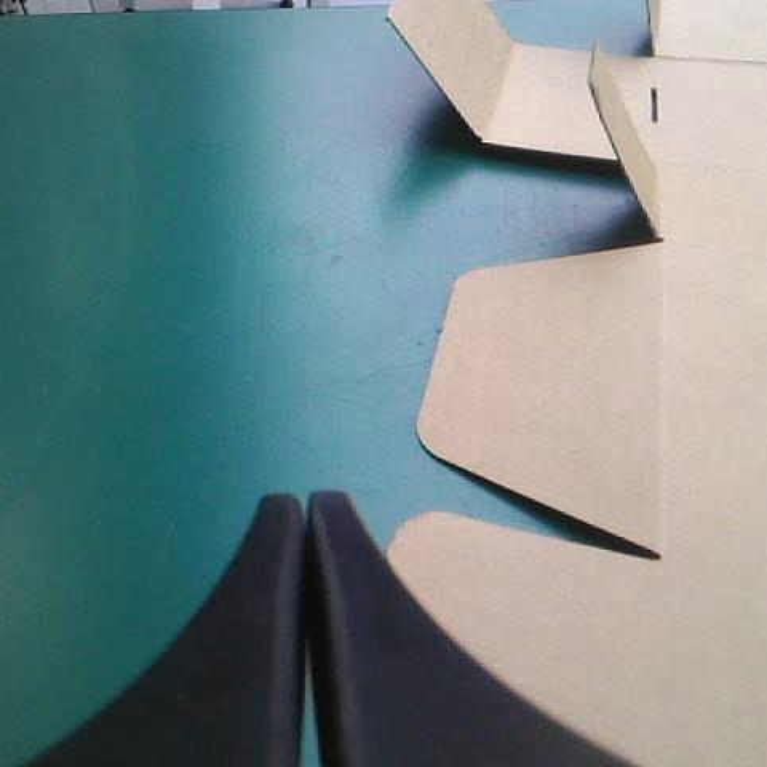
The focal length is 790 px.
Along the gripper's forward direction, how far do the fingertips have left to the brown box at (689, 641)?
Approximately 11.4 cm.
The brown box at (689, 641), relative to the gripper: left side or right side?
Should be right.
In the hand cam, gripper up or down to aim squarely at the brown box at (689, 641)?
Down, in the image.
